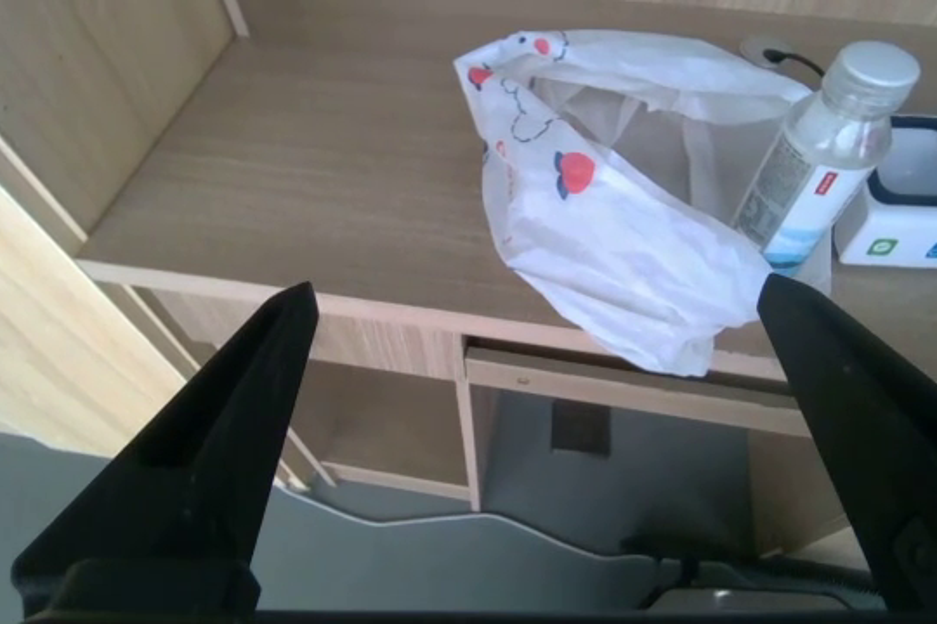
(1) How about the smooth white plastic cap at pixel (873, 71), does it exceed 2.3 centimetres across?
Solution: yes
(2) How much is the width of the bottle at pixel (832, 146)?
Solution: about 5.5 centimetres
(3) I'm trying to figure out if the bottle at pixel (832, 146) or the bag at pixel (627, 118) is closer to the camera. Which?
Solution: the bottle
